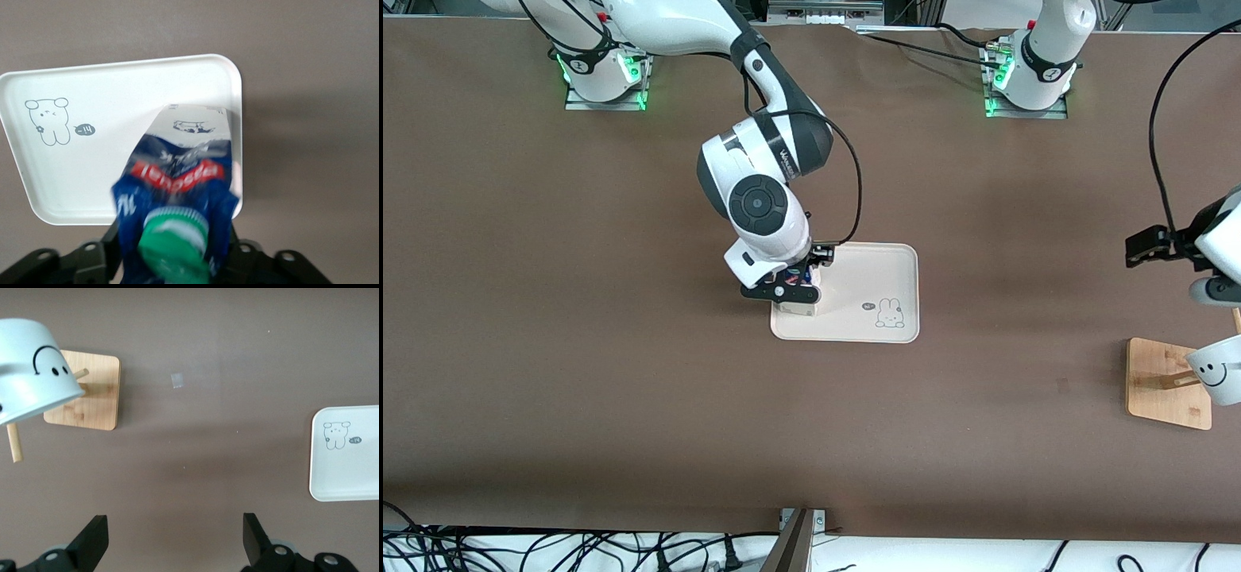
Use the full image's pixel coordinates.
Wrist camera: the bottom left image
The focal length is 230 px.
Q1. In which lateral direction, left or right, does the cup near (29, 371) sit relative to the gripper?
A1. left

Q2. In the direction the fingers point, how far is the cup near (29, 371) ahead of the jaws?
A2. 0.072 m

